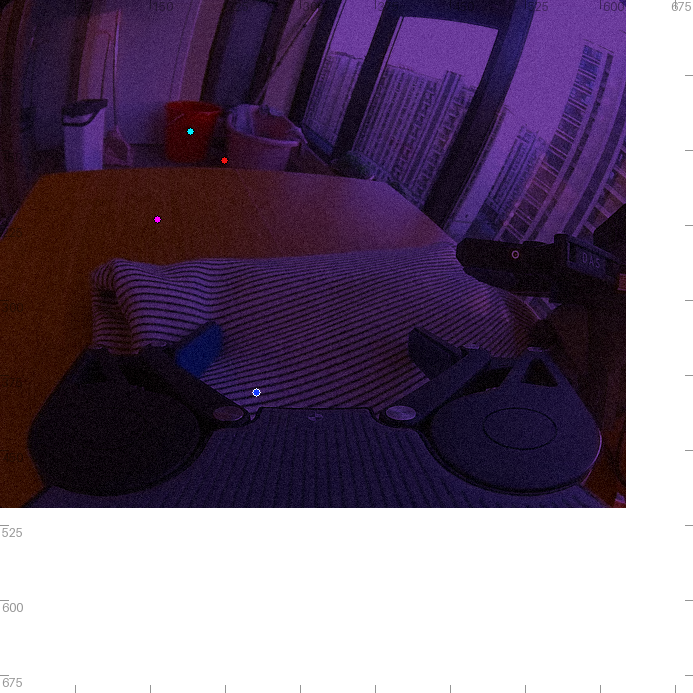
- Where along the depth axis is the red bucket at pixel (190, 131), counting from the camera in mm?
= 1328
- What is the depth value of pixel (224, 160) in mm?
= 1558
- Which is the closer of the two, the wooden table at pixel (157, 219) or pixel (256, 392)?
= pixel (256, 392)
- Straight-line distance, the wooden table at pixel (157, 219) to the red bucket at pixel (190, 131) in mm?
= 1366
